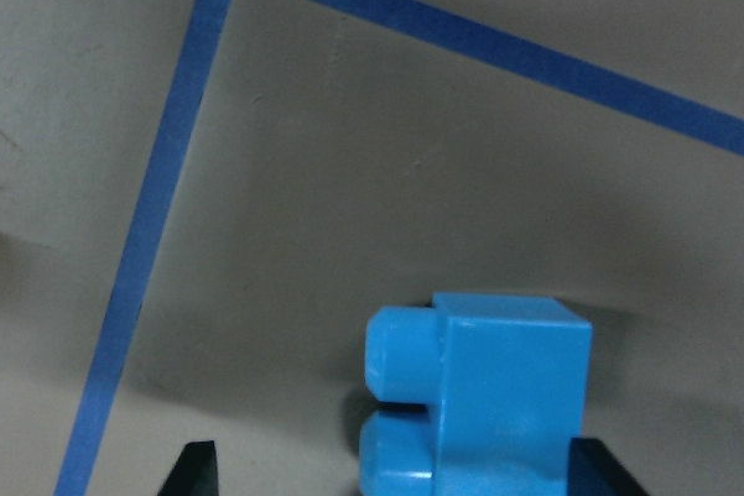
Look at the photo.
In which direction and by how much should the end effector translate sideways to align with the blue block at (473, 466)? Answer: Right by 2.0 centimetres
